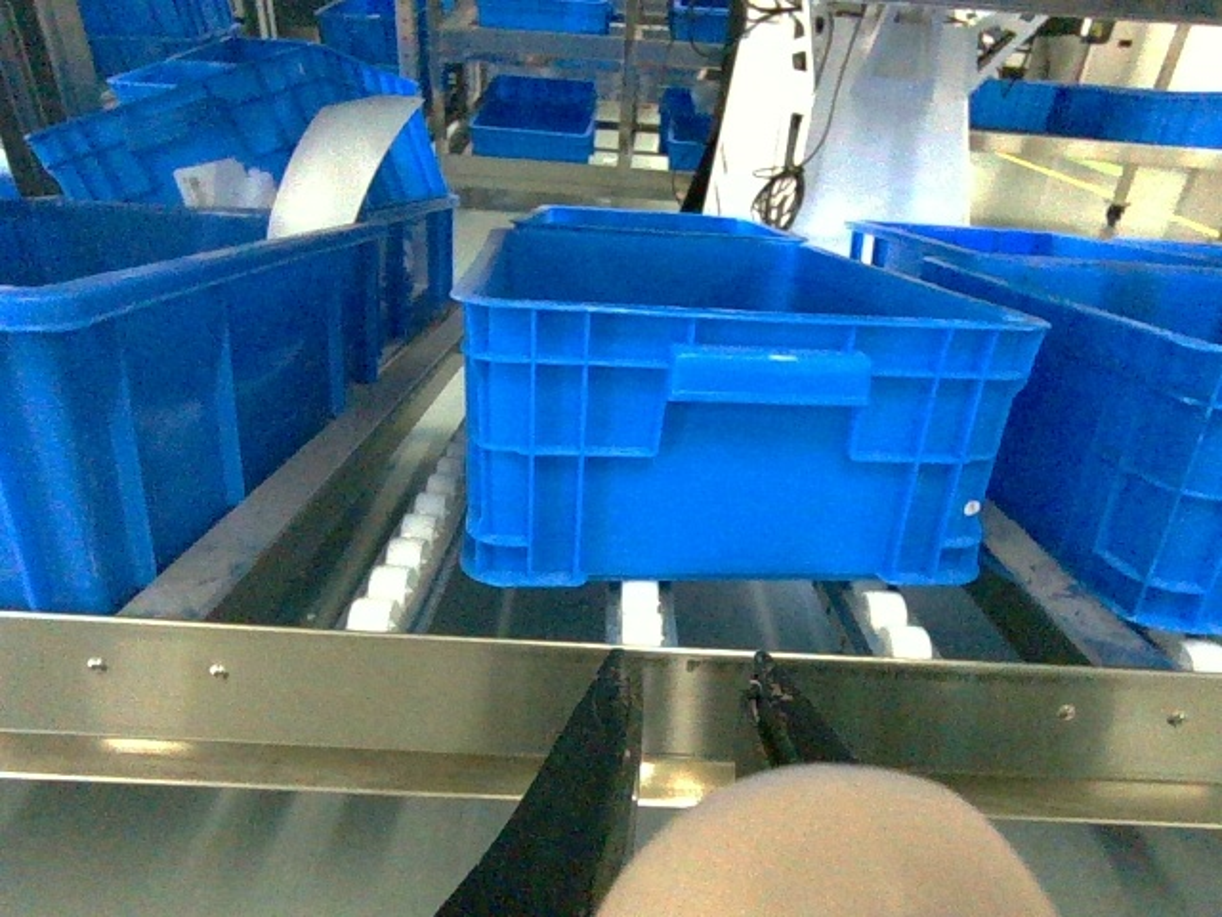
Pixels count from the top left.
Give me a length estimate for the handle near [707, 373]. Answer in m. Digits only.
0.101

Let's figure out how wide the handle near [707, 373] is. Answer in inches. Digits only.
1.1

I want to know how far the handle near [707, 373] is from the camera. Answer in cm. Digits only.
38.2

